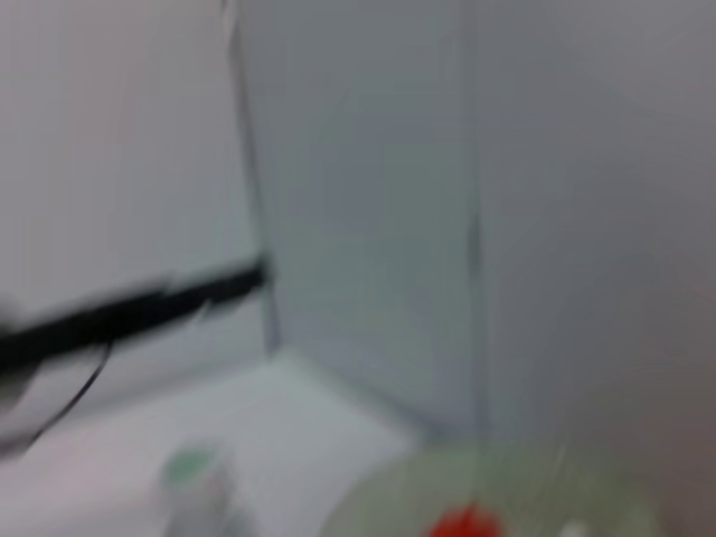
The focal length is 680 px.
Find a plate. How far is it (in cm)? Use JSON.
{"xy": [537, 492], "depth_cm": 52.2}
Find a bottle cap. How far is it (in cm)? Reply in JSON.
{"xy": [189, 463], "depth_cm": 31.3}
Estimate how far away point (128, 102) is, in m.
0.80
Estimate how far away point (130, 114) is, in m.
0.80
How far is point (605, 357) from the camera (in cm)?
48.2
